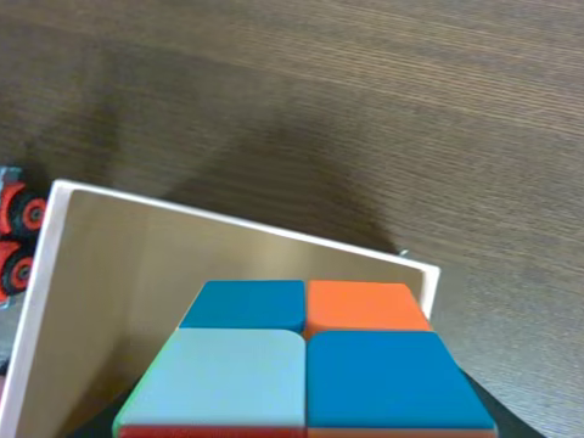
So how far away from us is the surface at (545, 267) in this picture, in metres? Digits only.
0.263

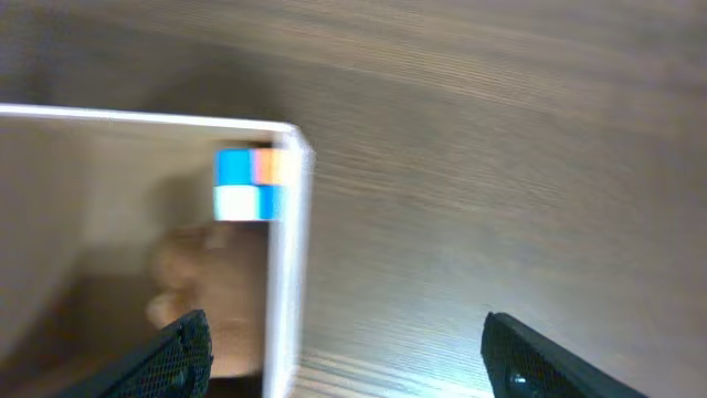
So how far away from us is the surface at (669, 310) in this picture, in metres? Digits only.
0.307

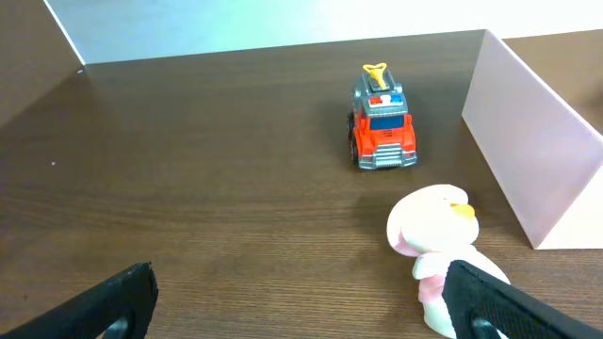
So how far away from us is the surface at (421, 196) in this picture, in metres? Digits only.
0.231

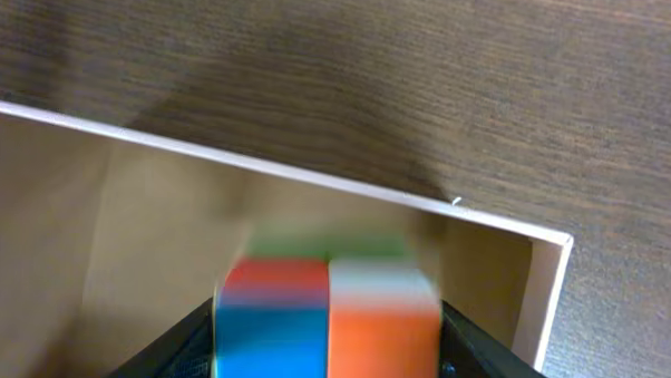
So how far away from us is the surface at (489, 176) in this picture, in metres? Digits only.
0.184

